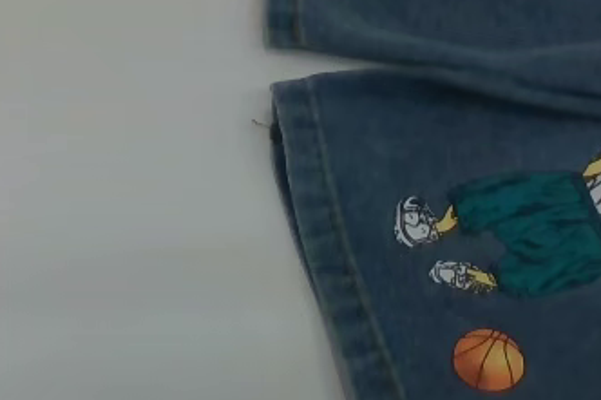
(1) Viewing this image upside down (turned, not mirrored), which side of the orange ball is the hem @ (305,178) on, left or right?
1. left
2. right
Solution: 2.
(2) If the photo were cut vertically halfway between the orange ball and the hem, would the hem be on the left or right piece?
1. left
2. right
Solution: 1.
